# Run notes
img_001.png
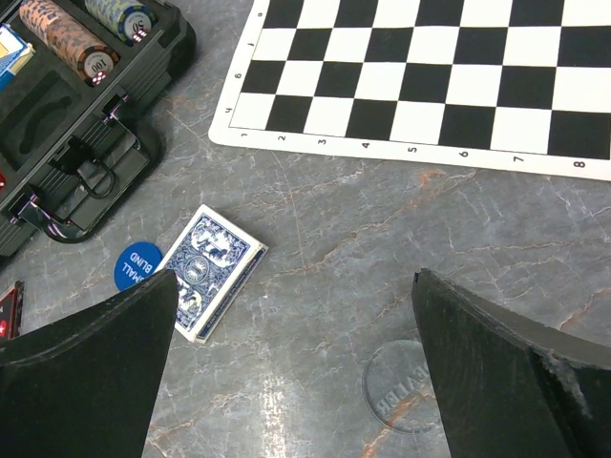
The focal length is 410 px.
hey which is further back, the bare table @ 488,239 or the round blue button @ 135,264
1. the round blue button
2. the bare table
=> 1
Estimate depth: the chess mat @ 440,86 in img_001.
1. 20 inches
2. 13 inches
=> 2
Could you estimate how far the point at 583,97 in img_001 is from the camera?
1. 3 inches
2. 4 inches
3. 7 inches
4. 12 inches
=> 4
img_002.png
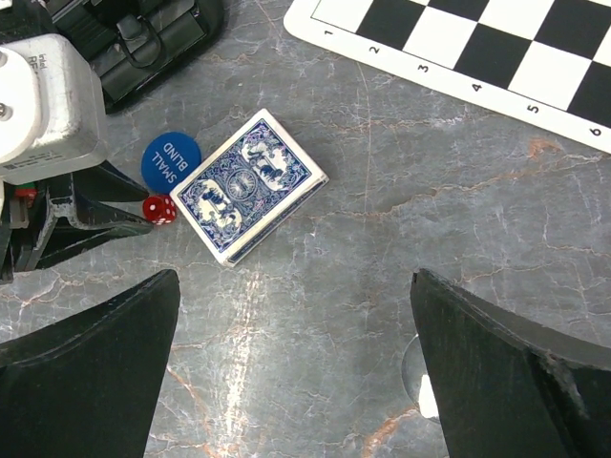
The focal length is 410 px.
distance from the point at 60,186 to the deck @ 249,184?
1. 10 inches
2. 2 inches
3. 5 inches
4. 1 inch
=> 3
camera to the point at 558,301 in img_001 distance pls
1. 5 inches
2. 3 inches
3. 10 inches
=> 3
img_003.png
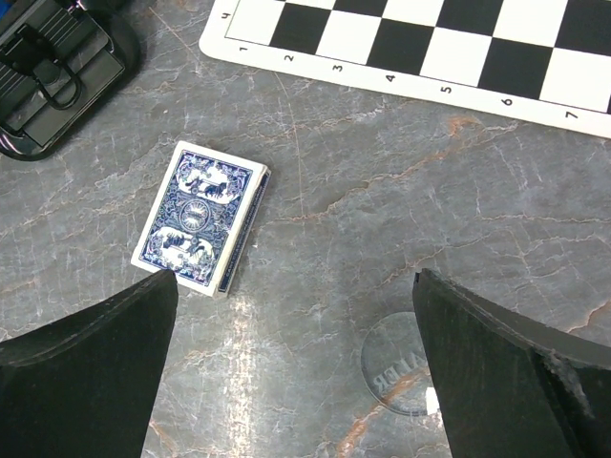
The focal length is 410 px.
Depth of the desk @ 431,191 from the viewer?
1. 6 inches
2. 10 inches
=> 2
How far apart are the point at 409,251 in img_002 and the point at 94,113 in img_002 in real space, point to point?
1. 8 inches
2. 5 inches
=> 1
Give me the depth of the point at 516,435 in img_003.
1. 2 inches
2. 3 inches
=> 2
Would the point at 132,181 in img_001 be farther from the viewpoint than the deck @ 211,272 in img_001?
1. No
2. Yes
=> 2
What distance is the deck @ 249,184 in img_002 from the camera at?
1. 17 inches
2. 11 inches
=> 2
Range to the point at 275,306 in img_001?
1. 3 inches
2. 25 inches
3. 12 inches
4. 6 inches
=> 3
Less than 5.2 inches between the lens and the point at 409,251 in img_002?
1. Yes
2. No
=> 2
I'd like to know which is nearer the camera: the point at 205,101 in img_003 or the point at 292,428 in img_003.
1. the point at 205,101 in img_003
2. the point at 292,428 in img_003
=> 2
